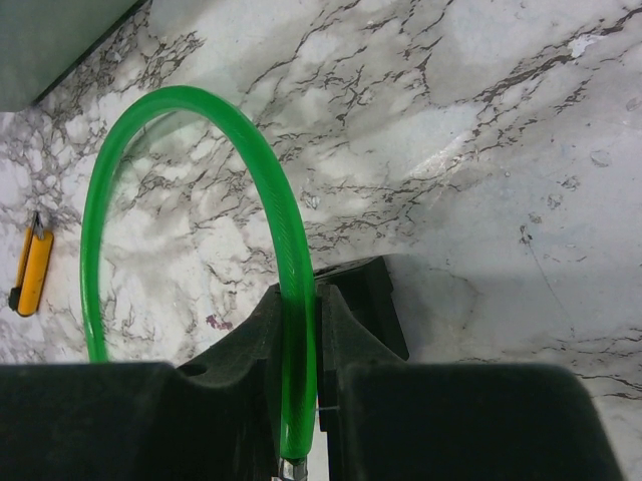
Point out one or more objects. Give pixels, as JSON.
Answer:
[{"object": "green cable", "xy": [271, 190]}]

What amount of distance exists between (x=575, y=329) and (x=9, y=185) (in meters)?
0.527

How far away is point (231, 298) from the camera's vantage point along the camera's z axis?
24.4cm

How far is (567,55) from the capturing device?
13.0 cm

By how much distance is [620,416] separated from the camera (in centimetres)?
13.7

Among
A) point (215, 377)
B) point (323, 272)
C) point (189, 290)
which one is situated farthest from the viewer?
point (189, 290)

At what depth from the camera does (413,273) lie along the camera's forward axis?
0.173 metres

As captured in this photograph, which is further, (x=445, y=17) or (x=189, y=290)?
(x=189, y=290)

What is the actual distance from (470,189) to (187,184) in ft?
0.578

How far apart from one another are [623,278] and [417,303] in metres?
0.075

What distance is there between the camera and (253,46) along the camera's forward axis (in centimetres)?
20.5

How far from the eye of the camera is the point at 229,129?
151 mm

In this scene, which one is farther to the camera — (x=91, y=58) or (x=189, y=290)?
(x=91, y=58)

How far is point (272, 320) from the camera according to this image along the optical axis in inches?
4.21

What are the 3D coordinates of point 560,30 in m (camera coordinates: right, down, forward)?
(0.079, -0.071, 0.130)

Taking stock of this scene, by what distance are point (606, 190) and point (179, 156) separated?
0.746ft

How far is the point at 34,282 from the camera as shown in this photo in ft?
1.297

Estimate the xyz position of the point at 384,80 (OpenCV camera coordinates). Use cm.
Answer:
(2.6, -7.0, 16.7)
